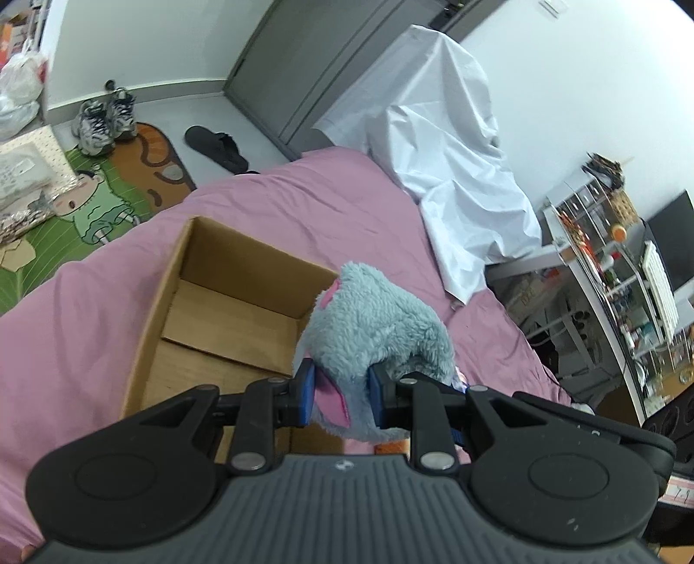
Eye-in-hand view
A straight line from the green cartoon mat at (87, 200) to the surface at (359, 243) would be 78.9 cm long.
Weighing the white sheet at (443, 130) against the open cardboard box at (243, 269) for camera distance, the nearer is the open cardboard box.
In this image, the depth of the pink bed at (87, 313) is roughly 22.2 cm.
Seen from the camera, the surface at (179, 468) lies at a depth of 5.3 cm.
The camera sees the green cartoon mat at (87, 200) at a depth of 67.6 cm.
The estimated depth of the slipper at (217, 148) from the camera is 102.3 cm.
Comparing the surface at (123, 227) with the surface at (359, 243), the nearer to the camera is the surface at (359, 243).
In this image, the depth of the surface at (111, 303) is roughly 24.1 cm.
